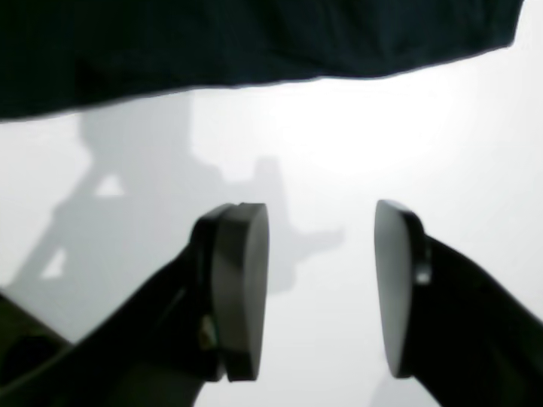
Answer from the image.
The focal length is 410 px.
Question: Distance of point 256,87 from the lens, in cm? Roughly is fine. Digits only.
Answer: 22

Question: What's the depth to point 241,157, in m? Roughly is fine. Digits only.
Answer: 0.23

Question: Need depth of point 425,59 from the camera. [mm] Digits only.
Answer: 274

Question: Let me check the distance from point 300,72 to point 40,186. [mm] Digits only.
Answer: 138

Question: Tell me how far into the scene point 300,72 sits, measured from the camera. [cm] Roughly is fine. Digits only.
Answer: 23

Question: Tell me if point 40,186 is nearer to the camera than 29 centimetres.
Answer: yep

